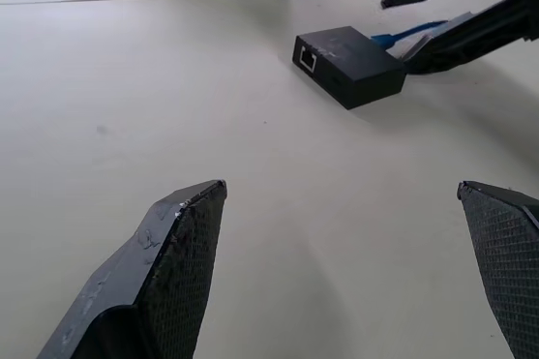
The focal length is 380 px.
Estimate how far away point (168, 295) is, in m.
0.07
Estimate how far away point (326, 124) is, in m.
0.20
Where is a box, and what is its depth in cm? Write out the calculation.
Location: (349, 68)
Edges: (307, 33), (387, 96)
Apparent span = √((387 - 307)² + (96 - 33)²) = 102 px
Actual span ≈ 6.2 cm
Depth = focal length × actual span / apparent span = 380 × 6.2 / 102 = 23.1 cm
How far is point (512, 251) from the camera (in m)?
0.08
